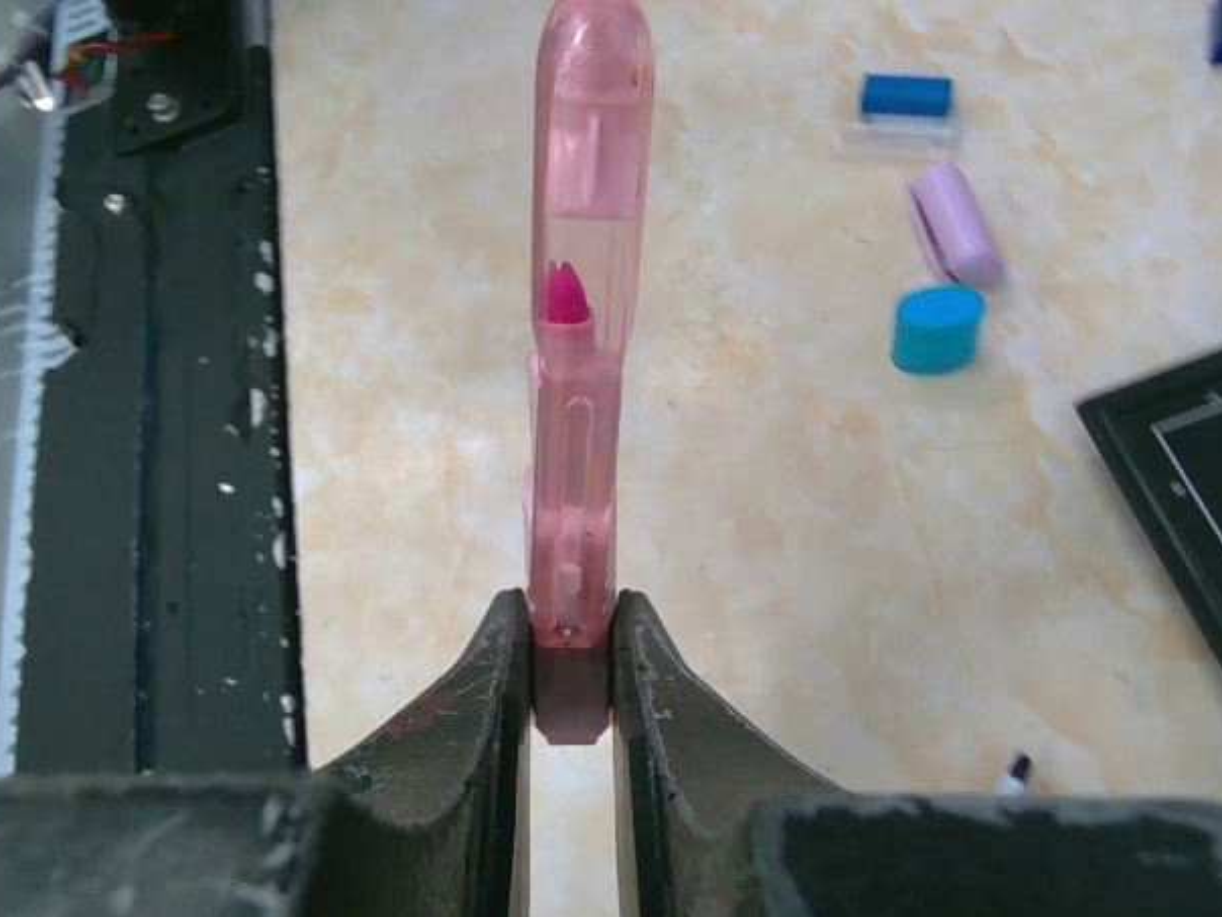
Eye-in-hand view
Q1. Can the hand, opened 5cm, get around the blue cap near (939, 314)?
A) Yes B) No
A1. A) Yes

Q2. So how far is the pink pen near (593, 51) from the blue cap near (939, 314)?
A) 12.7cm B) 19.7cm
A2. B) 19.7cm

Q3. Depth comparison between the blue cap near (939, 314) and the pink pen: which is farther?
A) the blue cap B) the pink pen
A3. A) the blue cap

